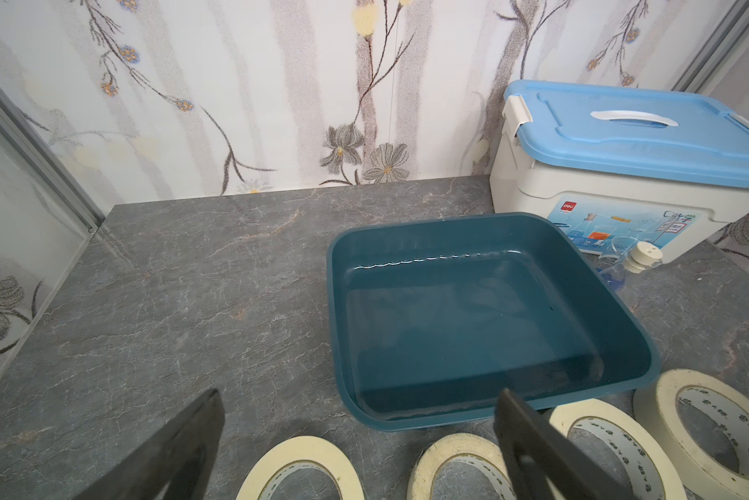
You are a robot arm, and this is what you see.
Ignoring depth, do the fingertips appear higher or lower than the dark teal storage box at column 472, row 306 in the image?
lower

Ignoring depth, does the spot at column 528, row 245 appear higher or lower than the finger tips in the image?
higher

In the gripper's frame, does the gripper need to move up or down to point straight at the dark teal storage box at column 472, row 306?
down

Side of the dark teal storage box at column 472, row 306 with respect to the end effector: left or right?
right

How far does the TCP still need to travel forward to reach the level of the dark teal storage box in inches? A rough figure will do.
10

